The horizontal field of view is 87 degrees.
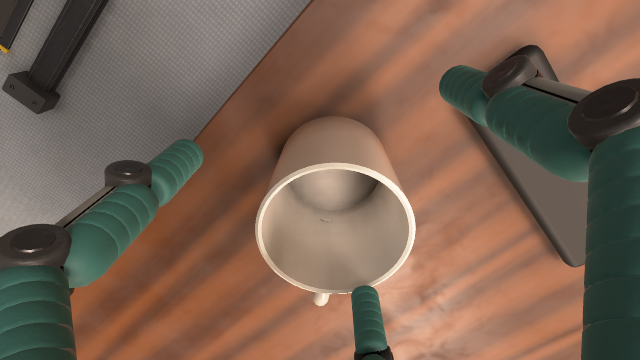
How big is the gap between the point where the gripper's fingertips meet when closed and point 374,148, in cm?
5.7

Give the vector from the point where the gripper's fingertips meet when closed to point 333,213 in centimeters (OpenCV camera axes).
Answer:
(0.4, 2.4, 11.6)

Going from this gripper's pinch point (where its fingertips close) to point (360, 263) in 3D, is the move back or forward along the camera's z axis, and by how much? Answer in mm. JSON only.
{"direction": "forward", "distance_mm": 57}

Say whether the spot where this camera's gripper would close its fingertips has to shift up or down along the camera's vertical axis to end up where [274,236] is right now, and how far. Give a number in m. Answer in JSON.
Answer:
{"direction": "down", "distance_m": 0.032}

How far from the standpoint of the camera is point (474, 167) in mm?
273

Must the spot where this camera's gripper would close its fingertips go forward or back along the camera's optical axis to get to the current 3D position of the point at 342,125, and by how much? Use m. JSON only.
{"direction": "forward", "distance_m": 0.064}

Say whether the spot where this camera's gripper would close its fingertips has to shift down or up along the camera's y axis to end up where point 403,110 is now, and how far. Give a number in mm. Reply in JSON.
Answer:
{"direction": "up", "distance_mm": 57}

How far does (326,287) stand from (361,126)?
0.375 feet

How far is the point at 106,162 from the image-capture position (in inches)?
28.40

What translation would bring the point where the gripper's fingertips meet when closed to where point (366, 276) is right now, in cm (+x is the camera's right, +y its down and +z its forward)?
(2.2, 5.6, 4.5)

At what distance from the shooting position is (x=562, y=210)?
269 millimetres

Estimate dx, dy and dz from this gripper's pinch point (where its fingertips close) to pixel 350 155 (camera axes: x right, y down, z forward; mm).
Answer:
(9, -18, 14)

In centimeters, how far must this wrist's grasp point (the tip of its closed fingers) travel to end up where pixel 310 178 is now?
10.9

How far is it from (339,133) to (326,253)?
8.6 cm

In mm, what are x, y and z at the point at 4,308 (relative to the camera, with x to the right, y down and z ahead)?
(-64, 26, 68)

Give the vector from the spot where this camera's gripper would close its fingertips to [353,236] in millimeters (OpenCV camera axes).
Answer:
(18, 38, 84)

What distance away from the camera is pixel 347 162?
17.1 cm

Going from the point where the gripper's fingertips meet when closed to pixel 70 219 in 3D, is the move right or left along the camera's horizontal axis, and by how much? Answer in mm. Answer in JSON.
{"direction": "left", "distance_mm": 78}

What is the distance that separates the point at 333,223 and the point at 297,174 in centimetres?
10.7

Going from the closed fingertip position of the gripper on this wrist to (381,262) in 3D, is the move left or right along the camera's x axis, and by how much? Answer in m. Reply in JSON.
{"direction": "right", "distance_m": 0.032}
